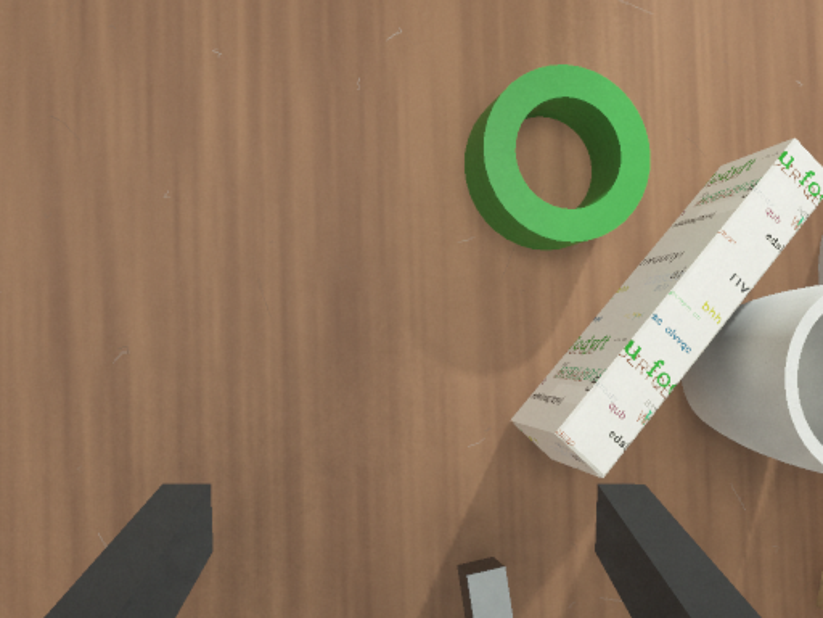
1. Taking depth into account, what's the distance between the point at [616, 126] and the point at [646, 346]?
Around 0.065 m.
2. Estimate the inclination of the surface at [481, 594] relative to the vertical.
Around 90°.
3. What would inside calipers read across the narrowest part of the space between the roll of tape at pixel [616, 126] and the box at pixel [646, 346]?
Around 0.017 m.
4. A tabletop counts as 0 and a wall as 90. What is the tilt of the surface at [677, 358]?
Around 0°.
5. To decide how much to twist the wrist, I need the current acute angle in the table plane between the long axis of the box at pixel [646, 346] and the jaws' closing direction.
Around 48°.
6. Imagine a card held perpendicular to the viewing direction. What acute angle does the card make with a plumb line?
Around 77°.
